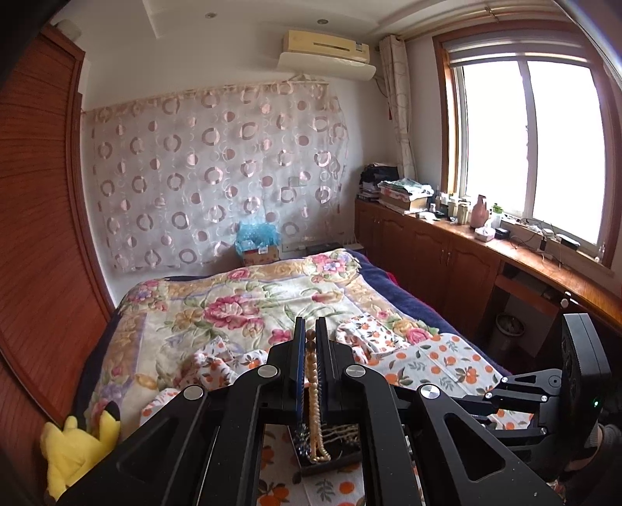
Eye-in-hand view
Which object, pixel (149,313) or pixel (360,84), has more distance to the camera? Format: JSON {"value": "pixel (360,84)"}
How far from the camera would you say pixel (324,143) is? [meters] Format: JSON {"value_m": 1.92}
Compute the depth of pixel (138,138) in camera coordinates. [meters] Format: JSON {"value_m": 1.33}
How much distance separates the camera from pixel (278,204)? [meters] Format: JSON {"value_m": 2.03}
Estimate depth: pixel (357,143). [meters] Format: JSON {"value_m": 2.03}
